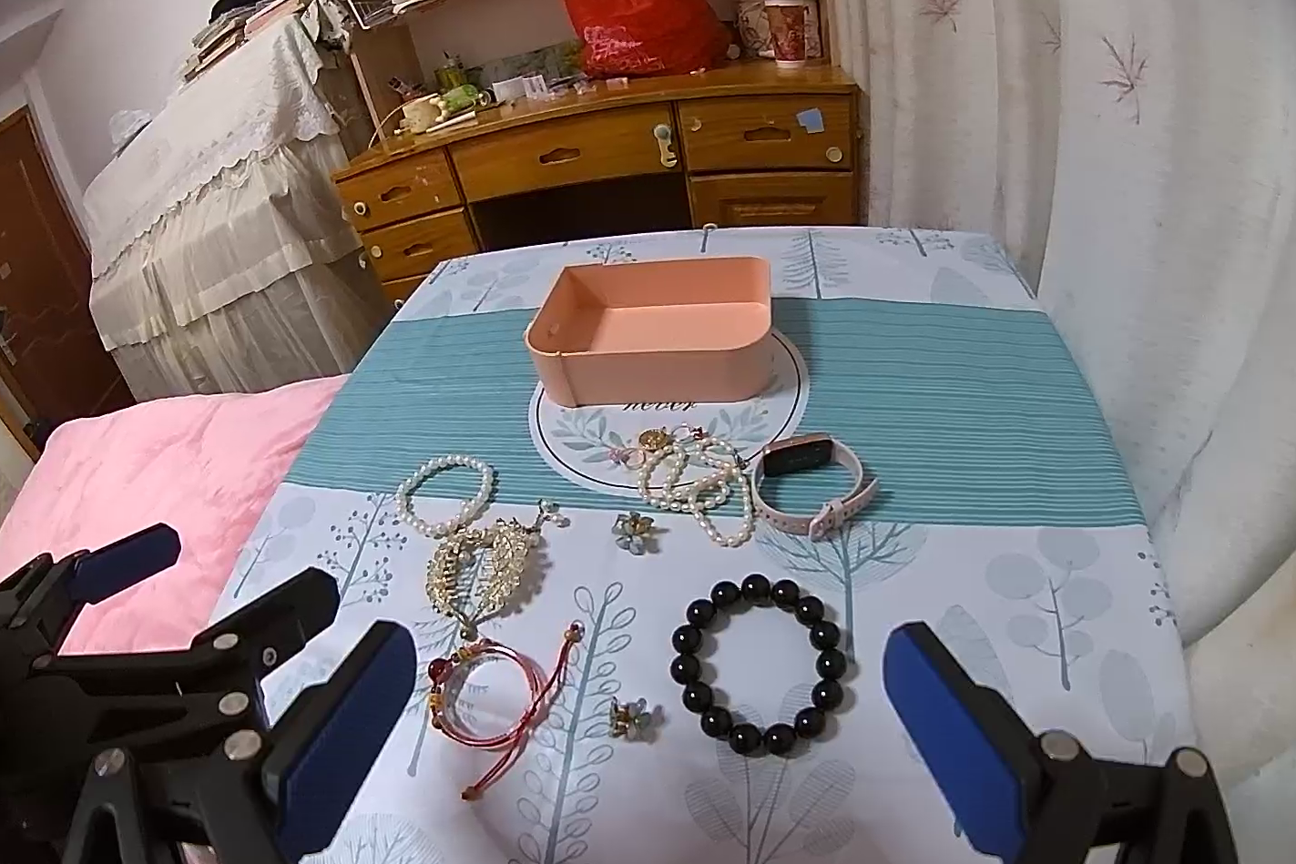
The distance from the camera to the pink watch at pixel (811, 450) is 31.9 centimetres.
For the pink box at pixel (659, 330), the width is 19.2 centimetres.
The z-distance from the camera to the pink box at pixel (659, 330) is 44.9 centimetres.
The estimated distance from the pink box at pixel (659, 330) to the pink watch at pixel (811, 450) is 18.6 centimetres.
